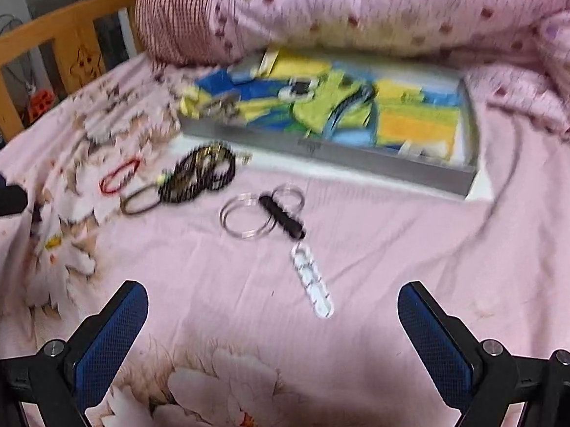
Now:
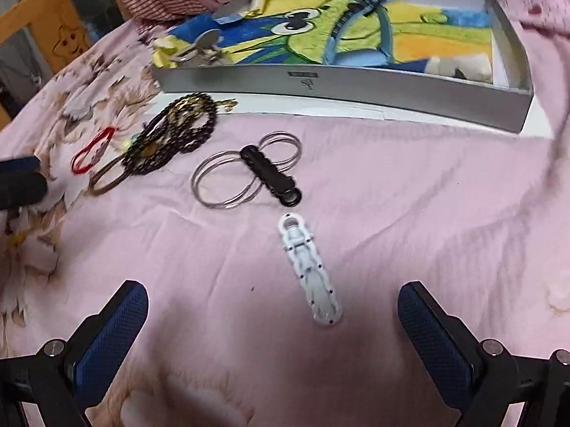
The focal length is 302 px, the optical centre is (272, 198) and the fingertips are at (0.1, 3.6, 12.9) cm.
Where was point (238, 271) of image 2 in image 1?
[261, 281]
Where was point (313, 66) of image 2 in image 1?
[317, 140]
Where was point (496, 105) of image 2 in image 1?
[448, 178]
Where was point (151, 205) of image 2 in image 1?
[186, 230]
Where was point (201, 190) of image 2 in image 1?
[228, 223]
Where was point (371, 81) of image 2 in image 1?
[357, 156]
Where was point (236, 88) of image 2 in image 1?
[250, 142]
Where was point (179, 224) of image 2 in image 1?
[211, 246]
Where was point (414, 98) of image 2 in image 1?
[388, 169]
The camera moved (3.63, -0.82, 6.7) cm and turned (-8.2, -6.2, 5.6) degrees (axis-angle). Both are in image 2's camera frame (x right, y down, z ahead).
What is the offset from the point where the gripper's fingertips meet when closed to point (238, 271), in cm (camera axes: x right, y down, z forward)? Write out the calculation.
Same point in image 1: (261, 281)
Lens distortion: small
With the camera's turn undone = (261, 281) rotated by (8.2, 6.2, -5.6) degrees = (299, 235)
Parallax in x = 299 - 238 = 61 px
Pixels from centre = 299 - 272 = 27 px
Depth = (focal length * move right - pixels from centre * move ahead) / parallax = (302 * 3.63 - 27 * 6.7) / 61 = (1096.26 - 180.9) / 61 = 915.36 / 61 = 15.0 cm
Right of the camera ~ -1.8 cm
Down from the camera ~ 3.8 cm
From the fingertips = (right, down, depth) - fingertips = (-1.8, 3.8, 15.0) - (0.1, 3.6, 12.9) = (-1.9, 0.2, 2.1) cm
Between the fingers? no
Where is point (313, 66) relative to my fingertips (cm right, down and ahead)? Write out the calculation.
Same point in image 1: (317, 140)
Lens distortion: small
With the camera's turn undone = (317, 140) rotated by (8.2, 6.2, -5.6) degrees = (345, 86)
Parallax in x = 345 - 313 = 32 px
Pixels from centre = 345 - 272 = 73 px
Depth = (focal length * move right - pixels from centre * move ahead) / parallax = (302 * 3.63 - 73 * 6.7) / 32 = (1096.26 - 489.1) / 32 = 607.16 / 32 = 19.0 cm
Right of the camera ~ 2.8 cm
Down from the camera ~ -9.0 cm
From the fingertips = (right, down, depth) - fingertips = (2.8, -9.0, 19.0) - (0.1, 3.6, 12.9) = (2.7, -12.6, 6.1) cm
Between the fingers? no
